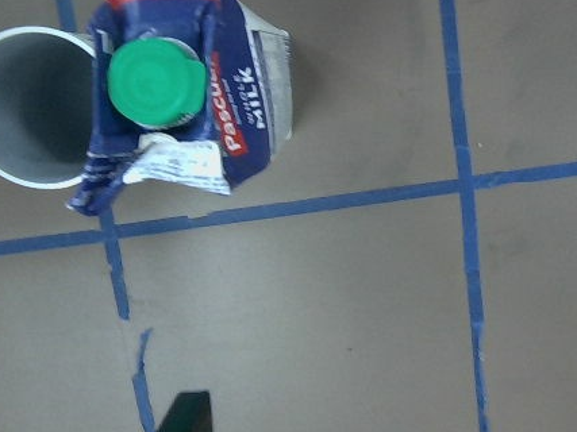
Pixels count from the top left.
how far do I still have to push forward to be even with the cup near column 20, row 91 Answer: 0.219 meters.
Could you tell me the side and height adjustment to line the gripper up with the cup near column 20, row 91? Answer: 0.209 meters left, 0.089 meters up.
